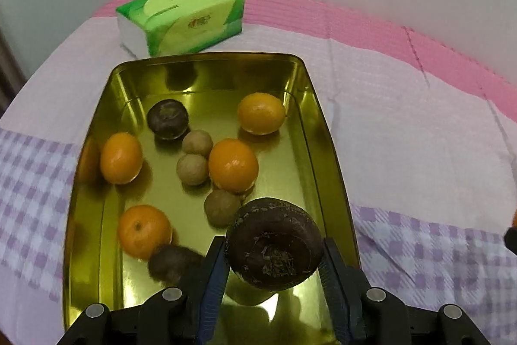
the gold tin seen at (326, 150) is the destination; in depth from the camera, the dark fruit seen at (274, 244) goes farther
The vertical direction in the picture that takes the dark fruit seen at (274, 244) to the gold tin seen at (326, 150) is up.
